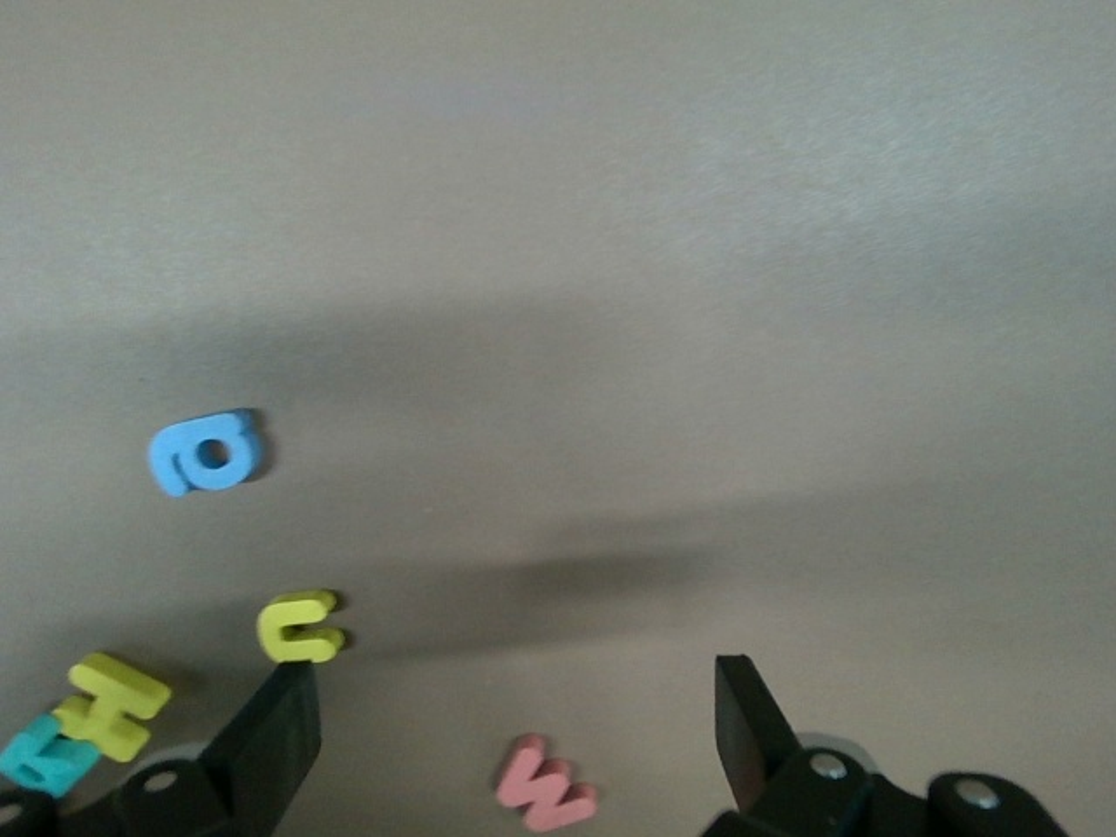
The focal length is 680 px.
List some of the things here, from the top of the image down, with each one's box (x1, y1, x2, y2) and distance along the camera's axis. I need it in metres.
- blue foam letter: [148, 410, 262, 497], 0.211 m
- yellow foam letter: [258, 589, 345, 663], 0.225 m
- yellow foam letter: [52, 652, 173, 762], 0.230 m
- blue foam letter: [0, 715, 101, 799], 0.238 m
- pink foam letter: [497, 734, 596, 832], 0.233 m

